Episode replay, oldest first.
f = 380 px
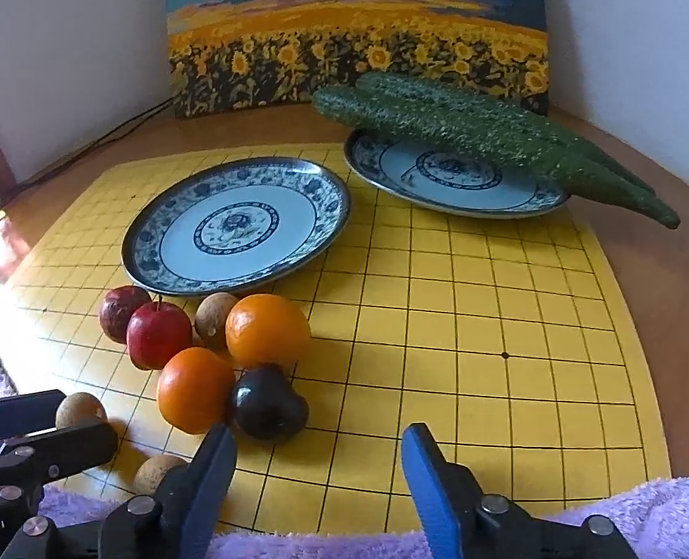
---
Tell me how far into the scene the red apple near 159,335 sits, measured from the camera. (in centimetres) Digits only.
14.5
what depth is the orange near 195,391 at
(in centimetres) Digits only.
12.6
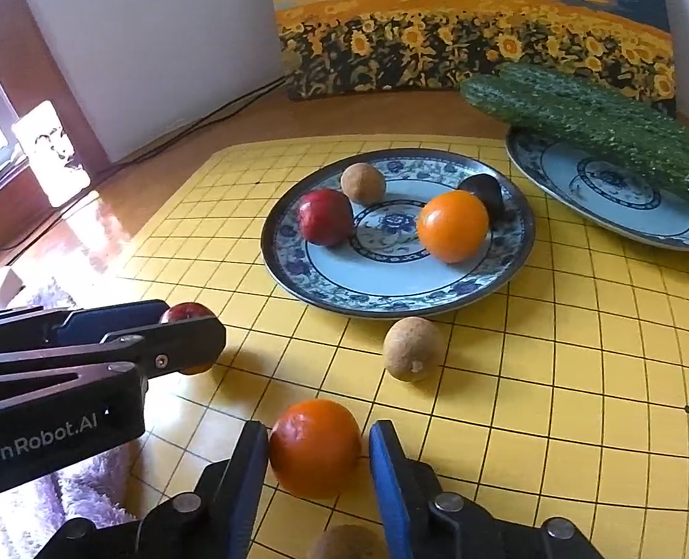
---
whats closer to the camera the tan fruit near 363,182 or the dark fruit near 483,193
dark fruit
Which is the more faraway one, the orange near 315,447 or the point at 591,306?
point at 591,306
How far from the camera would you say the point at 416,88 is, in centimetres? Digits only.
39.8
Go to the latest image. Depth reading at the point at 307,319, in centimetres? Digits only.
17.9
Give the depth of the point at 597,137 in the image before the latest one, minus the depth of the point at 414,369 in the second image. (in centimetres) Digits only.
25.0
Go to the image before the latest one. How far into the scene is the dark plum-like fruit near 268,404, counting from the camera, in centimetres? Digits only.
12.5
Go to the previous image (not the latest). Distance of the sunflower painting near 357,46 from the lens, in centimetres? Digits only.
40.0
